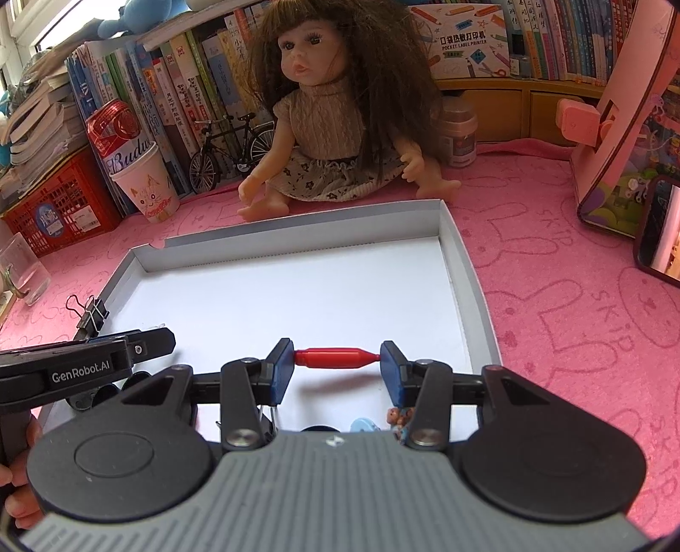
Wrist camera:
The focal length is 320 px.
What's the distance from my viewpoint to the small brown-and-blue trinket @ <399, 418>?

It's about 138 millimeters away.

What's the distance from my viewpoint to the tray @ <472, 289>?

It's about 166 millimeters away.

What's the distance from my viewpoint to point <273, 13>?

It's about 206 millimeters away.

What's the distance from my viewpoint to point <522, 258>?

It's about 210 millimeters away.

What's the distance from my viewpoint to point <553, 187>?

It's about 266 millimeters away.

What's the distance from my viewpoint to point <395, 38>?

It's about 210 millimeters away.

